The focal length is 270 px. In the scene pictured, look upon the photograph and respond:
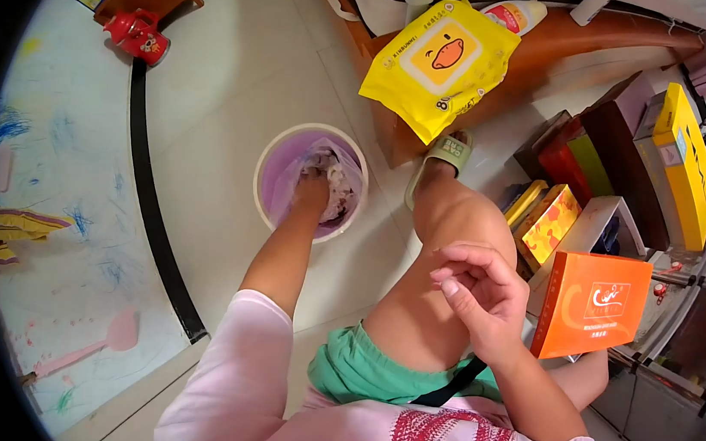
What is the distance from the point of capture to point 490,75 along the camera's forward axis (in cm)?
23.5

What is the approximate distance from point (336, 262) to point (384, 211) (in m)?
0.20

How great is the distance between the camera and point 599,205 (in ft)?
1.10

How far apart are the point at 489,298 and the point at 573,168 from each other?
48.8 centimetres

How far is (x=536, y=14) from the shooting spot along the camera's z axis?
218 millimetres

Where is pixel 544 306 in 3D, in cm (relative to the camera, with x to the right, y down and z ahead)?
(27.3, 13.0, 29.5)

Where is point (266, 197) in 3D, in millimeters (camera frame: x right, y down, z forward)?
(-174, -44, 511)

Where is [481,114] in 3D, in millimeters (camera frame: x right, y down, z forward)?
(342, -289, 615)

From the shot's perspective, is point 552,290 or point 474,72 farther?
point 552,290

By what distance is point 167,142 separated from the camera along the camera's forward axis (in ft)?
2.61

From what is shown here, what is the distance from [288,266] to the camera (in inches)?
13.40

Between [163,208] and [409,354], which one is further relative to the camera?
[163,208]

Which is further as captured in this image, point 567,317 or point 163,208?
point 163,208

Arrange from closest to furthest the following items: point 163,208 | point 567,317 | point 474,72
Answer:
1. point 474,72
2. point 567,317
3. point 163,208

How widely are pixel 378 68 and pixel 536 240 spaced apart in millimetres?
394

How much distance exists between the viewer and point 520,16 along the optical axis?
0.717 ft

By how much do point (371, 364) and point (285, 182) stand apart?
1.164ft

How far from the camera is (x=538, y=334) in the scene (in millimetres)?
294

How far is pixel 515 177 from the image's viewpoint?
648 mm

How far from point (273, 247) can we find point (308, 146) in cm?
22.0

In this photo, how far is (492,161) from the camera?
3.199 feet

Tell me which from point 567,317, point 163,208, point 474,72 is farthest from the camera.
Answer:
point 163,208

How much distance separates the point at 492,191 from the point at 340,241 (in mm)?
454
